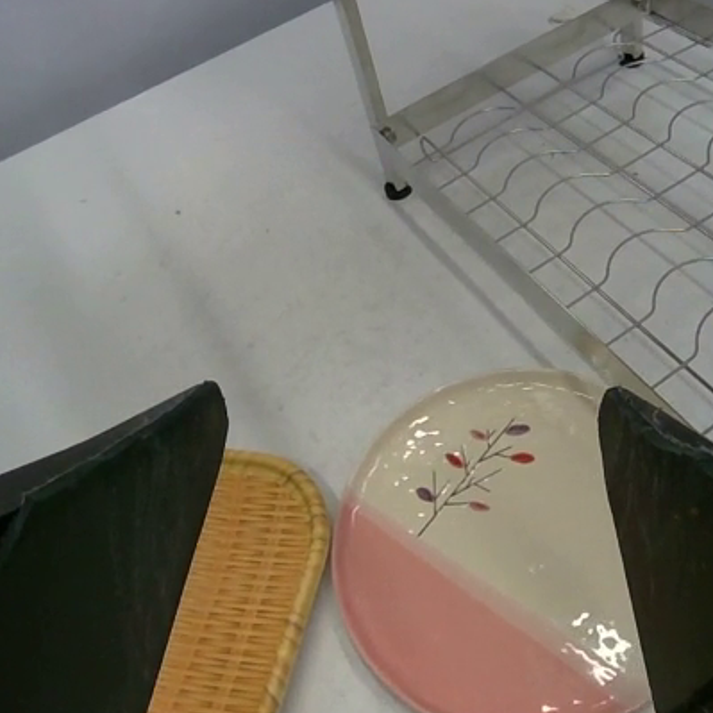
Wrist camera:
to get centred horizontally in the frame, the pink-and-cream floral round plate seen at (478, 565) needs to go left.
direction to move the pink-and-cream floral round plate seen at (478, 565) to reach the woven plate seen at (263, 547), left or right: left
